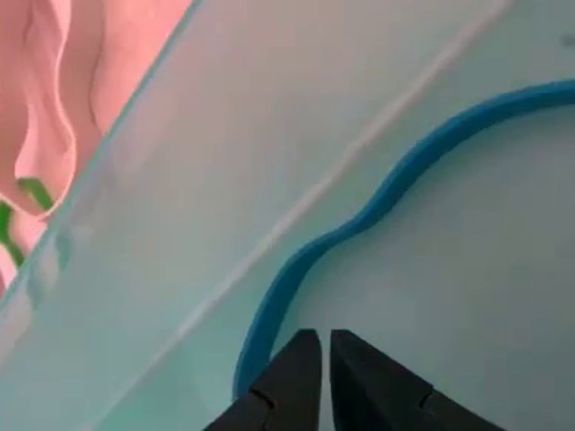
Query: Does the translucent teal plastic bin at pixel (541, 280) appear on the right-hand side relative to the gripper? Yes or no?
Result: Yes
